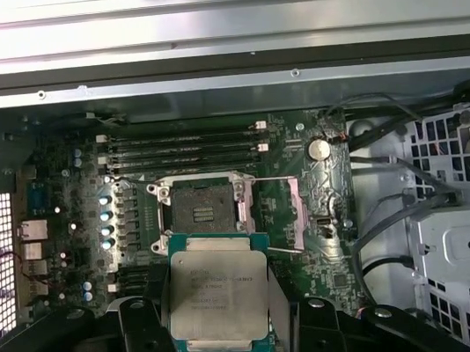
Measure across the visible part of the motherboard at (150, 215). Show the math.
True size ≈ 30.4 cm
Endpoints: (19, 218), (353, 212)
Apparent size = √((353 − 19)² + (218 − 212)²) = 334 px
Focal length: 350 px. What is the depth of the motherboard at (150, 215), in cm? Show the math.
Depth = focal length × true size ÷ apparent size = 350 × 30.4 ÷ 334 = 31.9 cm
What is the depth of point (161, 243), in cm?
32.4
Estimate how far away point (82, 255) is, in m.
0.33
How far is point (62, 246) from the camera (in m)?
0.33
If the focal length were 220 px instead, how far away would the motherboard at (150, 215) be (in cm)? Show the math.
Depth = focal length × true size ÷ apparent size = 220 × 30.4 ÷ 334 = 20.0 cm
